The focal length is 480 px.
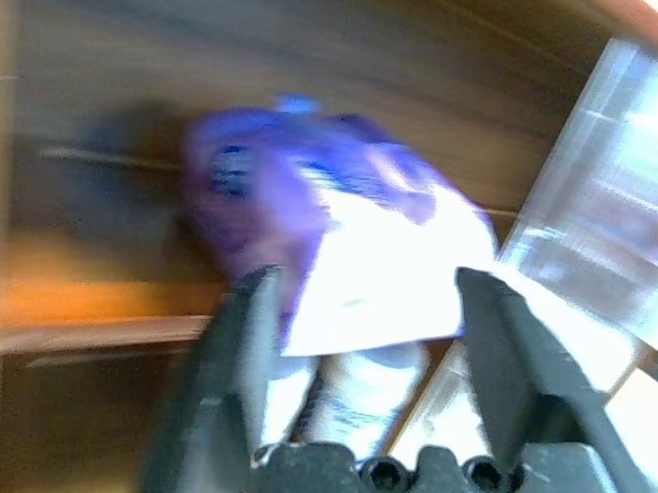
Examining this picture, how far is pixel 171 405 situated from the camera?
3.02 inches

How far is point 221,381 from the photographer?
0.079m

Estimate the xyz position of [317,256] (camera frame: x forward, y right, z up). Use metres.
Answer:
(0.171, -0.004, -0.004)

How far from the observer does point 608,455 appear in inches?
2.70

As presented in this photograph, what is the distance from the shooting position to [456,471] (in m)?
0.063

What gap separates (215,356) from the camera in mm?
83

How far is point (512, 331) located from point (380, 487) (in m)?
0.040

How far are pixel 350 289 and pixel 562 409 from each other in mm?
116

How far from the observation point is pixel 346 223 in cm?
17.3

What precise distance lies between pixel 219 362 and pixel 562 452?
0.180 feet

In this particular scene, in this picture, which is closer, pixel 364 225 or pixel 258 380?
pixel 258 380

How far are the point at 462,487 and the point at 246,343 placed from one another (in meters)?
0.043

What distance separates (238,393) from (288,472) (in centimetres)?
1.9

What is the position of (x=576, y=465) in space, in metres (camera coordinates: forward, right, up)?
(0.064, 0.034, -0.030)

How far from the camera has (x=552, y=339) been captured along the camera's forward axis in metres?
0.087

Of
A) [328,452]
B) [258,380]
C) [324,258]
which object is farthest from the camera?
[324,258]

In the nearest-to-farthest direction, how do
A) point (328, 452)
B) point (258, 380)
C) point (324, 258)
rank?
1. point (328, 452)
2. point (258, 380)
3. point (324, 258)

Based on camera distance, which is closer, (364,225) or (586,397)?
(586,397)

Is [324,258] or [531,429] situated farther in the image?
[324,258]

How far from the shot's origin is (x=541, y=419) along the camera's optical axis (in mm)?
78

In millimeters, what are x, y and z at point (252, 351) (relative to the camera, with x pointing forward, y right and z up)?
(89, -14, -20)

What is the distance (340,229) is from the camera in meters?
0.171

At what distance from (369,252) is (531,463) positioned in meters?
0.124
